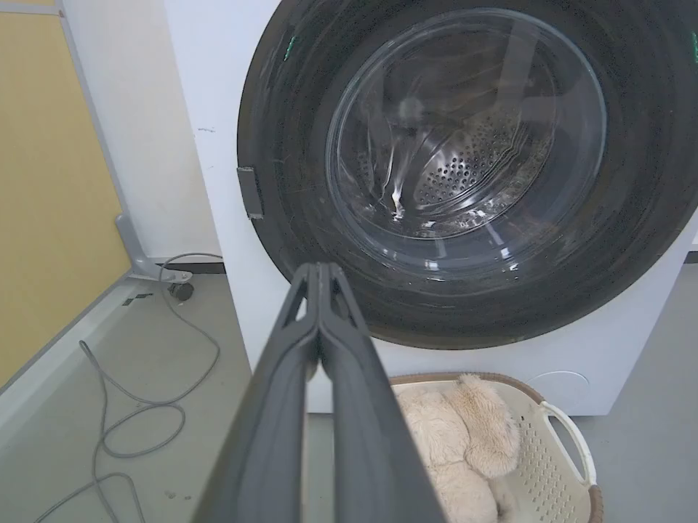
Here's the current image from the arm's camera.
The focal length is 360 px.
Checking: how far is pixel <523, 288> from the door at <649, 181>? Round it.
7 inches
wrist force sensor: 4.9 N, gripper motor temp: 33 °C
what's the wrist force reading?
4.9 N
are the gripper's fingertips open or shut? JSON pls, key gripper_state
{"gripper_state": "shut"}
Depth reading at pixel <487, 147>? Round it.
17 inches
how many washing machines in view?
There is one washing machine in view.
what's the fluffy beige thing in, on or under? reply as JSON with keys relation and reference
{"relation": "in", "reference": "cream plastic basket"}
